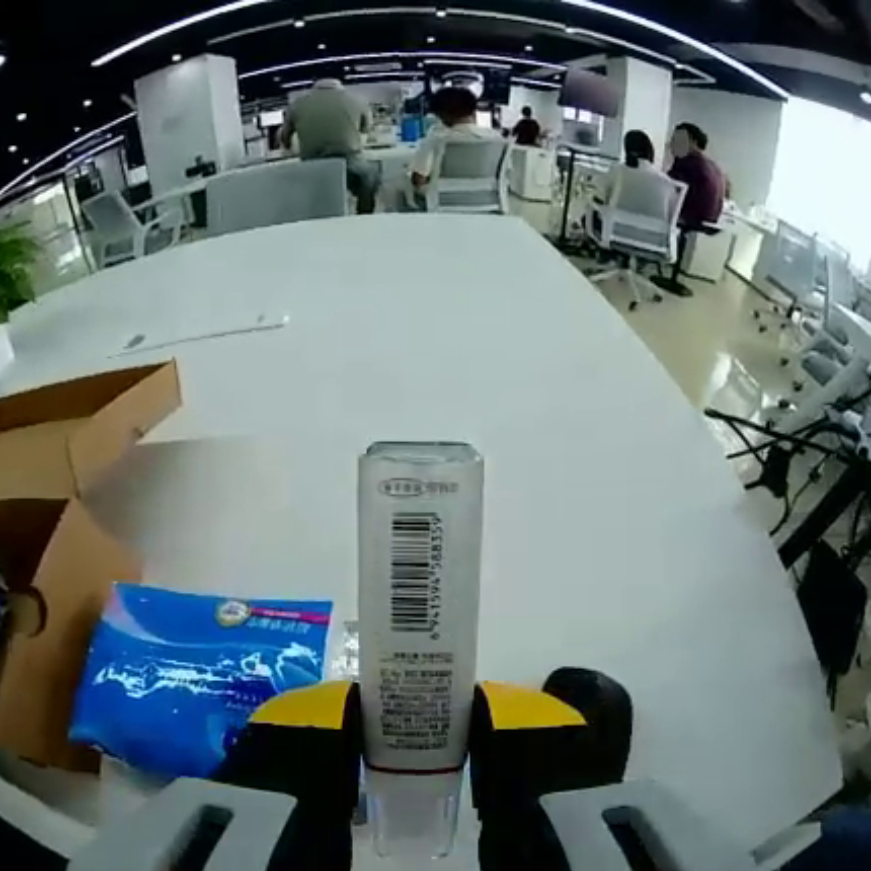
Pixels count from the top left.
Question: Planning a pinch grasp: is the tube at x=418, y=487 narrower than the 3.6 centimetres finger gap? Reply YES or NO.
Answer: YES

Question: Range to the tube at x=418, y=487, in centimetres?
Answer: Close to 8.8 centimetres.

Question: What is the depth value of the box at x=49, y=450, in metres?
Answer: About 0.270 metres from the camera.

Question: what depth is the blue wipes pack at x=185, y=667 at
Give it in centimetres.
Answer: Its depth is about 16.4 centimetres.

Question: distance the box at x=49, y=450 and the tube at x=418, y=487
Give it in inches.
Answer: About 13.8 inches, straight-line.

